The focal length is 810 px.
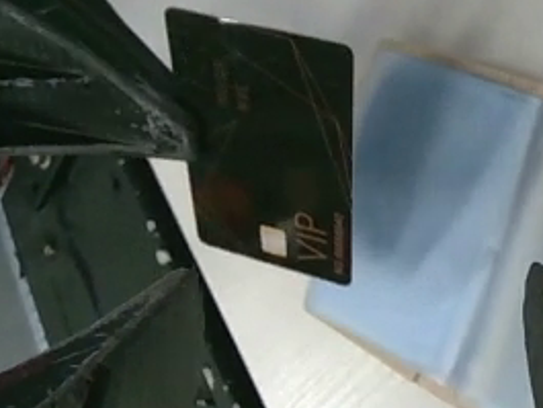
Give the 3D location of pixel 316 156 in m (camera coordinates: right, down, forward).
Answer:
(0.013, -0.013, 0.221)

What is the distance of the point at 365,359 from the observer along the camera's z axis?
0.939 ft

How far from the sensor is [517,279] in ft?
0.759

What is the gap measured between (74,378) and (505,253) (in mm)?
166

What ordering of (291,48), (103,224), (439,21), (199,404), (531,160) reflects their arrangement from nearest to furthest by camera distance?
(291,48)
(531,160)
(439,21)
(199,404)
(103,224)

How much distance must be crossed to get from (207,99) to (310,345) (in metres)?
0.120

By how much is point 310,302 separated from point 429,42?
105 millimetres

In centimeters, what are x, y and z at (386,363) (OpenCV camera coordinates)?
(4.0, 5.5, 27.7)

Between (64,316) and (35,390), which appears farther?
(64,316)

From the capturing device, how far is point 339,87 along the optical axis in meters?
0.205

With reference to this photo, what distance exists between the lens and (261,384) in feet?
1.085

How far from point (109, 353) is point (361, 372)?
0.193 m

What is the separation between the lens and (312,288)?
0.301m

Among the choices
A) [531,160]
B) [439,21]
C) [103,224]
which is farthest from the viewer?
[103,224]

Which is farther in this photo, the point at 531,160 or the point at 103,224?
the point at 103,224

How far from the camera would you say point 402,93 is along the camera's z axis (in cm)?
27.0

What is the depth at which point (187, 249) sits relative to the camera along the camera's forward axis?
381 millimetres

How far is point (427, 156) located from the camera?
260 mm

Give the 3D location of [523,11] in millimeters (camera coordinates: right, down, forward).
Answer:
(78, -60, 240)

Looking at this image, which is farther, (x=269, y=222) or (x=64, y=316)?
(x=64, y=316)

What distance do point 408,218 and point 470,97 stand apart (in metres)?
0.045

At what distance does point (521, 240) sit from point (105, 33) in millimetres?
133

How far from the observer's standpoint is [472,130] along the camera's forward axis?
0.247 metres
